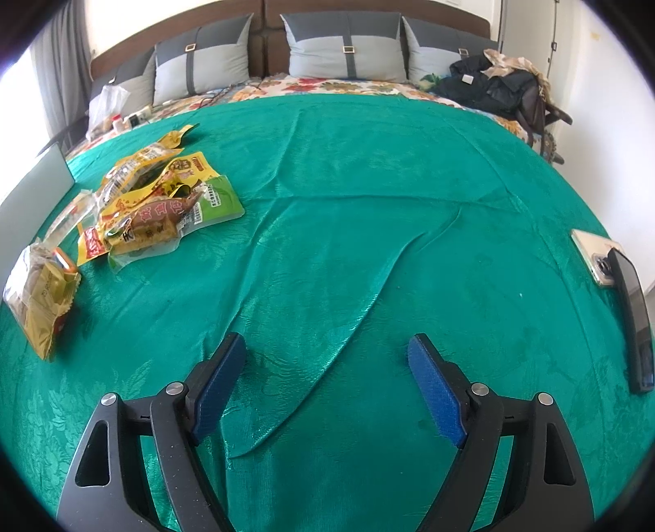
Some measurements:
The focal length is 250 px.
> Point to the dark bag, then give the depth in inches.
(500, 90), 26.6 inches
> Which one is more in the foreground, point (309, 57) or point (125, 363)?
point (125, 363)
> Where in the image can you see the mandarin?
not in view
